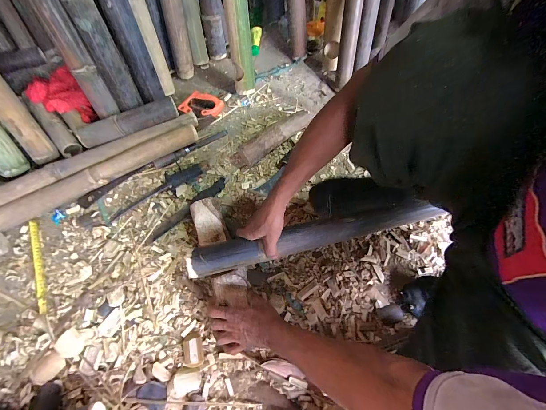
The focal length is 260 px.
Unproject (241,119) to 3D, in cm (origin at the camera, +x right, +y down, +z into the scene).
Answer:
(-10.2, -27.9, 84.2)

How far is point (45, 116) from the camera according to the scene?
2.358ft

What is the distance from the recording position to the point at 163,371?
52.6 centimetres

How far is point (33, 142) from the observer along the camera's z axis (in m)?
0.663

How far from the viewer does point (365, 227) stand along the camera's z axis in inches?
23.62

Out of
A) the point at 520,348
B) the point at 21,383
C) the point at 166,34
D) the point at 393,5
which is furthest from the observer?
the point at 393,5

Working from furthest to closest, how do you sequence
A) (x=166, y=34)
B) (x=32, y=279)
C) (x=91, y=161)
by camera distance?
(x=166, y=34)
(x=91, y=161)
(x=32, y=279)

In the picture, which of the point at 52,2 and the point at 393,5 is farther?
the point at 393,5

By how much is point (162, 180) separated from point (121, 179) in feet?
0.356

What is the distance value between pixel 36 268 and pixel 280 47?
1.056 metres

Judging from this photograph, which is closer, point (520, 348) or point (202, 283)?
point (520, 348)

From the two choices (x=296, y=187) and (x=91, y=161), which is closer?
(x=296, y=187)

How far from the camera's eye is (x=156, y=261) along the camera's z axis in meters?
0.624

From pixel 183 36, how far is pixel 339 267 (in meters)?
0.860

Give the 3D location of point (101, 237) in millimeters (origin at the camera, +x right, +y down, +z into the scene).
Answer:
(-434, 83, 642)

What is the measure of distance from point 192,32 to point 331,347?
0.975 meters

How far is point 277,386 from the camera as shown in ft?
1.721

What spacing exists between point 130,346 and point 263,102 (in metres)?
0.774

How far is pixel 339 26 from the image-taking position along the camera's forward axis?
2.712 feet

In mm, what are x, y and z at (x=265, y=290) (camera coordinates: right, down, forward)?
(-18, 201, 605)

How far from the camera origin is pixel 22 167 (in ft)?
2.230

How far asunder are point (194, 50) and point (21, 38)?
0.570 meters

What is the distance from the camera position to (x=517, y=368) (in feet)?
1.087
